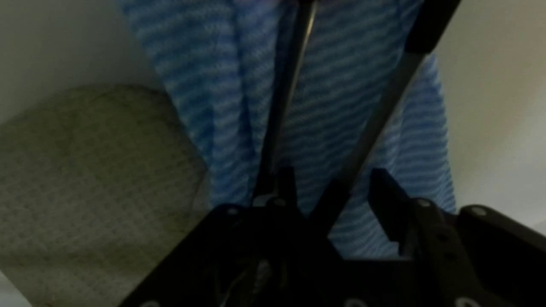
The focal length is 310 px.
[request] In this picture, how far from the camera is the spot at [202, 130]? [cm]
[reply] 12.6
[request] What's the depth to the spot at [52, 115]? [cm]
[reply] 12.4
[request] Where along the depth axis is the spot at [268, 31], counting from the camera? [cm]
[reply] 11.4
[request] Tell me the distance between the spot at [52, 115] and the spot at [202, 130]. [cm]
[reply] 5.9
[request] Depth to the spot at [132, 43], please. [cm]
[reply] 13.0
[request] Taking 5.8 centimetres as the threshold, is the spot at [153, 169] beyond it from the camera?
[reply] Yes
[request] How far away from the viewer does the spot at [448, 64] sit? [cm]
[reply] 17.0
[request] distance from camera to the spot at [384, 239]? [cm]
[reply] 17.6
